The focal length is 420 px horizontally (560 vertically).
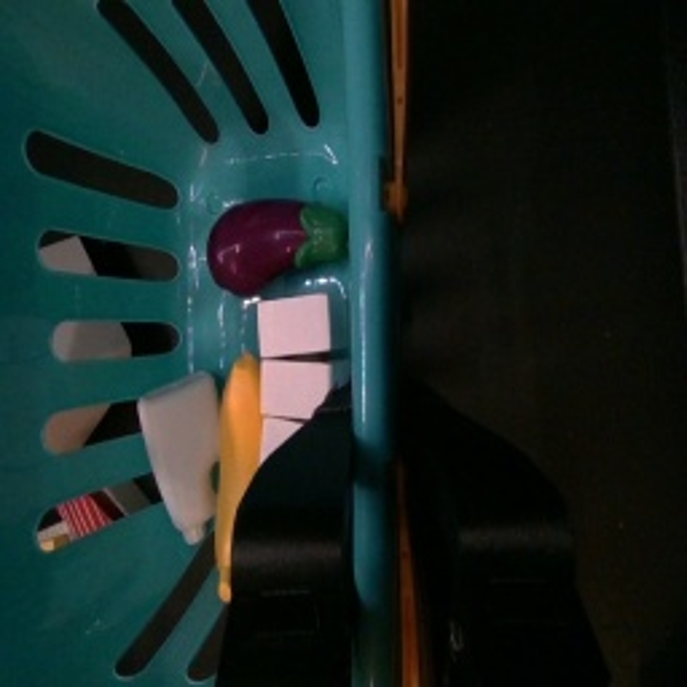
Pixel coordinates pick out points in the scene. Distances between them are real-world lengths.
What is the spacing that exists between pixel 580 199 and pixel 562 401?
0.232ft

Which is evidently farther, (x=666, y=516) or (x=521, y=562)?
(x=666, y=516)

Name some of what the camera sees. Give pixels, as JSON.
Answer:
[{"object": "purple eggplant", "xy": [264, 245]}]

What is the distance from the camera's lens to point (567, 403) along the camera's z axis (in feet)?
0.65

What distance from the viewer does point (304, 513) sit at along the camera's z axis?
0.07 metres

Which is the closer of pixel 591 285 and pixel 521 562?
pixel 521 562

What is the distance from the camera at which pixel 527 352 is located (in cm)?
20.5

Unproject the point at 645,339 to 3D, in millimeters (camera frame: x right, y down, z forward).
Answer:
(134, -2, 185)

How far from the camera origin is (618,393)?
0.624ft

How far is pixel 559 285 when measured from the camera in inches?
7.77

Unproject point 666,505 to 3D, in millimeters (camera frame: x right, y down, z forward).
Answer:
(144, 54, 186)

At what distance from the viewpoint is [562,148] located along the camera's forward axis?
0.19 m

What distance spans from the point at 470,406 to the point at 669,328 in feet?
0.29

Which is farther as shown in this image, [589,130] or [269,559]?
[589,130]

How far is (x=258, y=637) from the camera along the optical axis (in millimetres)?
67

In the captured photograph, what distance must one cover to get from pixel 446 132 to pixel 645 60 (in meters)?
0.09

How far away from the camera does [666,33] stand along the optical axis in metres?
0.18
